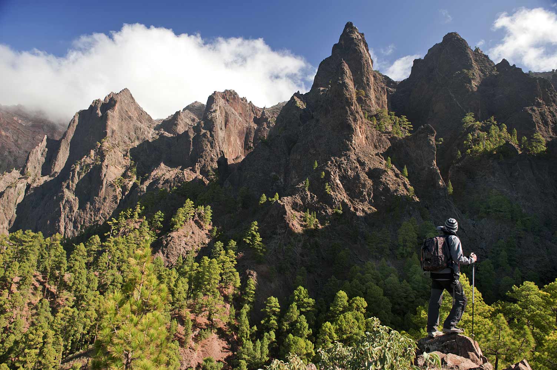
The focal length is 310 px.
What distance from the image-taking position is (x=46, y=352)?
113ft

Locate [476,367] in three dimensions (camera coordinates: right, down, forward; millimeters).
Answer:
(4985, 4616, 7746)

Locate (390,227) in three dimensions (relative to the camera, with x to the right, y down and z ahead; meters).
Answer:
(23.37, 8.91, 63.88)

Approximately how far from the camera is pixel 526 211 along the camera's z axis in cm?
6375

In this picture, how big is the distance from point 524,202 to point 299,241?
163 ft

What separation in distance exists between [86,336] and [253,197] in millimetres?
45366

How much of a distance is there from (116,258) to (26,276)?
12327 millimetres

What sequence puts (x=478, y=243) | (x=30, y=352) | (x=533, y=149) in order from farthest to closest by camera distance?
(x=533, y=149), (x=478, y=243), (x=30, y=352)

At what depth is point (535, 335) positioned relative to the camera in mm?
23234

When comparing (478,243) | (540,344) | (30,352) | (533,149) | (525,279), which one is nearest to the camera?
(540,344)

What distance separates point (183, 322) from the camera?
40.8 metres

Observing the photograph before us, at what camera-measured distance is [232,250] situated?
51781mm

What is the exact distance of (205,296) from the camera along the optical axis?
1805 inches

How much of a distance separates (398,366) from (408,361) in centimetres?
49

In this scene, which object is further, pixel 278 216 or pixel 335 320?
pixel 278 216

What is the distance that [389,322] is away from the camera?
123ft

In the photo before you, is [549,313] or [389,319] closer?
[549,313]

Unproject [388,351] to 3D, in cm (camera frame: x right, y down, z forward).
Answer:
(221, 335, 616)

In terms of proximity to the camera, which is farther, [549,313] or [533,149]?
[533,149]

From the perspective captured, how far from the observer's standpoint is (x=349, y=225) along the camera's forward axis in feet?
209

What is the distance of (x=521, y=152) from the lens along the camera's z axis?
72562mm

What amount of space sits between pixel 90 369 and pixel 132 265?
323 centimetres

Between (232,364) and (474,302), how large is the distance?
2748cm
